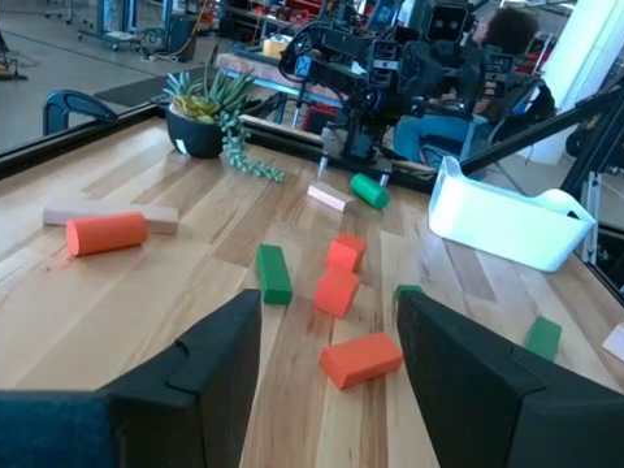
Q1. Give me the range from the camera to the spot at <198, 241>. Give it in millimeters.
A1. 422 millimeters

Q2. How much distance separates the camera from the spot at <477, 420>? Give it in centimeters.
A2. 7.3 centimeters

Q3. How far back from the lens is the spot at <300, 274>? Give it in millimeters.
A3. 417 millimeters

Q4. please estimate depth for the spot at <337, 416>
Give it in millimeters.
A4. 278 millimeters

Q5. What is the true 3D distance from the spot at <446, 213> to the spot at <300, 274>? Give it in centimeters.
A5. 26.1 centimeters

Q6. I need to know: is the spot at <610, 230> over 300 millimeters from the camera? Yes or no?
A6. yes

